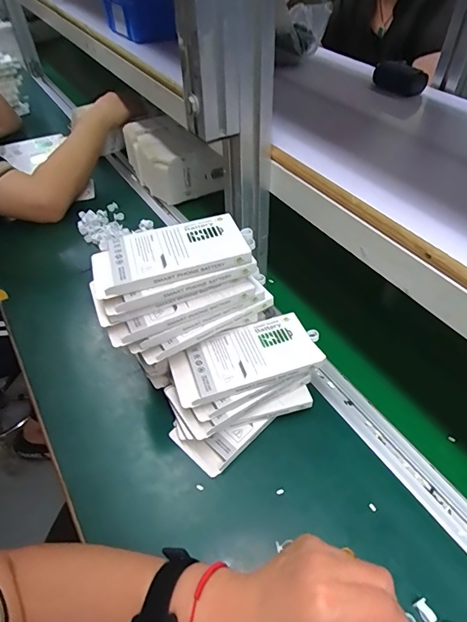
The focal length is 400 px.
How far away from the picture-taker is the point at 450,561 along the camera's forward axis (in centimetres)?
36.1

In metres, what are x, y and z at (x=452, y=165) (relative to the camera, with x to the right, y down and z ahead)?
(0.316, -0.210, 0.582)

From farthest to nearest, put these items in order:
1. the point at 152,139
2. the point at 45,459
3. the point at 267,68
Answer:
the point at 45,459
the point at 152,139
the point at 267,68

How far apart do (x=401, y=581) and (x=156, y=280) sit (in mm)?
353

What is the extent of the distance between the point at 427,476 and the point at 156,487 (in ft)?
0.940

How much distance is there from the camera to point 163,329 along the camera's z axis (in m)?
0.400

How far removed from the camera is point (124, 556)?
0.322m

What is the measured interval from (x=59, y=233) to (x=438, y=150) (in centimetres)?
63.6

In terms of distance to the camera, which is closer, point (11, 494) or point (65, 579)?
point (65, 579)

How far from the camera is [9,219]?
0.730 meters

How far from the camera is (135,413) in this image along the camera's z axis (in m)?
0.477

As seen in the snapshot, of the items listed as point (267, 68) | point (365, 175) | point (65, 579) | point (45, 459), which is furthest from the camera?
point (45, 459)

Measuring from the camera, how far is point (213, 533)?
392 millimetres

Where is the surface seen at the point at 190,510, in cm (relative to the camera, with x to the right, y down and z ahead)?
(-4.3, 20.2, 40.3)

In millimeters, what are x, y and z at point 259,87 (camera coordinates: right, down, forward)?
(25, -212, 389)

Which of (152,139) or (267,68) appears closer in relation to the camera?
(267,68)

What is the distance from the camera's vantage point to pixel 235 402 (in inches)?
15.98

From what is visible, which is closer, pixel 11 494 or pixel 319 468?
pixel 319 468

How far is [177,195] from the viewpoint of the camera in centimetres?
76.0

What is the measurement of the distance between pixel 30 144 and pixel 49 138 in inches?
1.64

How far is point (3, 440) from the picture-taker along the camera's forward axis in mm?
1097

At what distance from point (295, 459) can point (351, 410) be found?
0.320 ft

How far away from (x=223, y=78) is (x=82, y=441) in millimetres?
395
